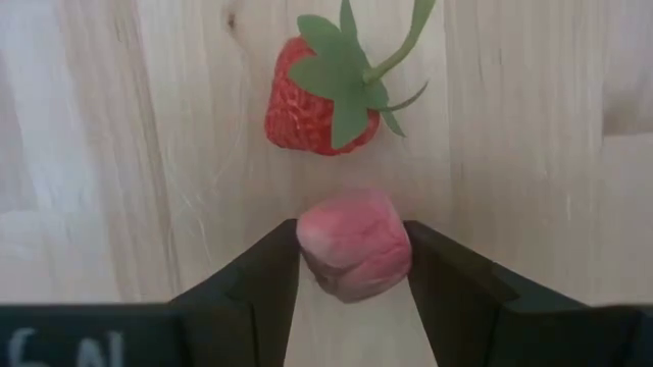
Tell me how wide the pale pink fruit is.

About 0.030 metres, judging by the image.

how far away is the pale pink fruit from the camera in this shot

I'd estimate 0.091 metres.

